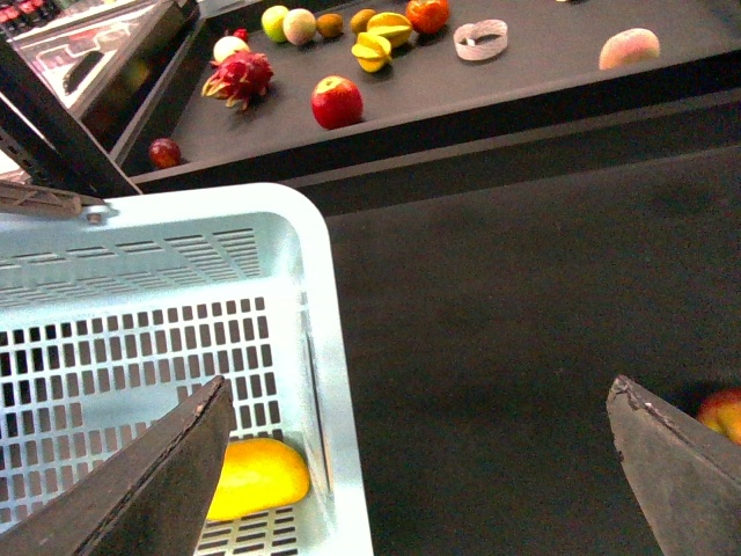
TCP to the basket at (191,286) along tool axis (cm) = 29.4
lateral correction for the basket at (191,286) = left
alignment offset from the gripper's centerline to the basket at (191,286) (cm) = left: 17.7; down: 14.8
